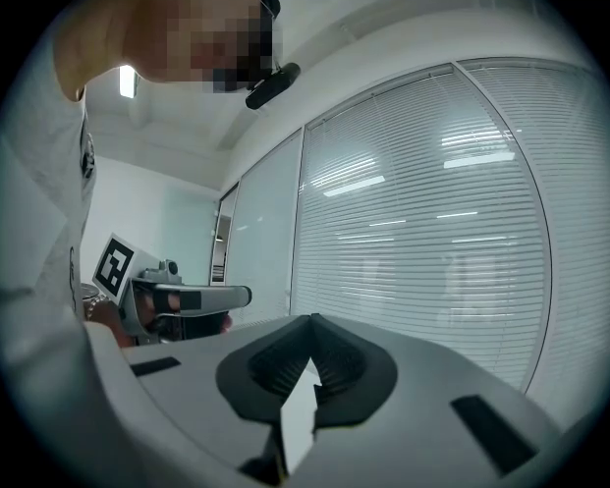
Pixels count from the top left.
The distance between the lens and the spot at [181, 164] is 201 cm.
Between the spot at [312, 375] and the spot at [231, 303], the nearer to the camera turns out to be the spot at [231, 303].
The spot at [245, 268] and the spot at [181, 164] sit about 248 cm from each other.
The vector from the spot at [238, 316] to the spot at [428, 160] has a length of 163 cm.
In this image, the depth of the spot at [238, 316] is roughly 119 cm.
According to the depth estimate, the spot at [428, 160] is 41 cm from the camera.
